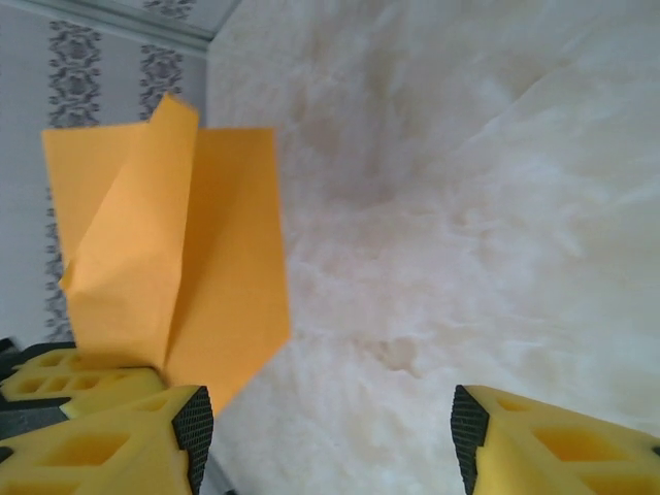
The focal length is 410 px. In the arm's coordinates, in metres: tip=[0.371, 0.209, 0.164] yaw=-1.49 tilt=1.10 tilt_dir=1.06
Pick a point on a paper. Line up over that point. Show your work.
Paper: at (172, 283)
Where the gripper would land: (636, 344)
Gap right in the picture ≈ -0.102 m
Gap up in the picture ≈ 0.028 m
Picture right, in the arm's axes = (cos(yaw), sin(yaw)) = (cos(-1.49), sin(-1.49)) = (0.081, -0.997)
Picture up, in the arm's axes = (-sin(yaw), cos(yaw)) = (0.997, 0.081)
Move = gap right × picture right + gap up × picture up = -0.102 × (0.081, -0.997) + 0.028 × (0.997, 0.081) = (0.020, 0.104) m
New position = tip + move = (0.371, 0.209) + (0.020, 0.104) = (0.391, 0.313) m
Length of the move = √(0.020² + 0.104²) = 0.106 m
Lined up before the move (within 0.02 m)? 0.106 ≥ 0.02, so no
